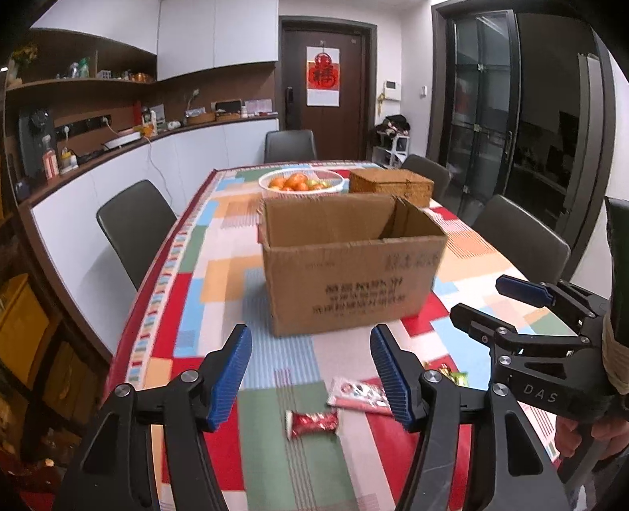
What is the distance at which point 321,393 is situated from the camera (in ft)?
0.86

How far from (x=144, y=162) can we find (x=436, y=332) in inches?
64.45

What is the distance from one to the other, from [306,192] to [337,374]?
1.476 ft

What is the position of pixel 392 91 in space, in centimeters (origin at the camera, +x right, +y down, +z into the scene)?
(78.5, -167.1, 198.9)

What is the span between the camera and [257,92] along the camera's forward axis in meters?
1.82

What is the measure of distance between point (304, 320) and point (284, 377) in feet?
0.26

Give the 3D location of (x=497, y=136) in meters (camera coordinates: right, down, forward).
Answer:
(1.213, -0.811, 1.152)

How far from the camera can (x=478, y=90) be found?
1.17 m

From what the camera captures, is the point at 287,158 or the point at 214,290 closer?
the point at 214,290

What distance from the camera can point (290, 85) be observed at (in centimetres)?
198.8

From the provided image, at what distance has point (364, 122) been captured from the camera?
2275mm

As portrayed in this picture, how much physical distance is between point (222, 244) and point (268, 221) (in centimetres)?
21.8

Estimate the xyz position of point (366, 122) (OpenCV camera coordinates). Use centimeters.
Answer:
(53.8, -138.0, 223.0)

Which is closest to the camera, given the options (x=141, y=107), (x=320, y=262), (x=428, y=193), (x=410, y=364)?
(x=410, y=364)

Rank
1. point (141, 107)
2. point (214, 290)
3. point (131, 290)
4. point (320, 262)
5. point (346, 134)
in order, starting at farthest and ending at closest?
point (346, 134) > point (141, 107) > point (131, 290) > point (214, 290) > point (320, 262)

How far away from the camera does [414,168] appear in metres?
1.00

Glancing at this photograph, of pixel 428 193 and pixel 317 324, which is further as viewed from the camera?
pixel 428 193

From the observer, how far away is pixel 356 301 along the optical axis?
1.012 feet

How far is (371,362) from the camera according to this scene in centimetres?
29.9

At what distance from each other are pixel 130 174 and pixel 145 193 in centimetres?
45.4

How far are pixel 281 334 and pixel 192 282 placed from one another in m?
0.22

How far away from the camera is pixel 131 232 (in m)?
0.67
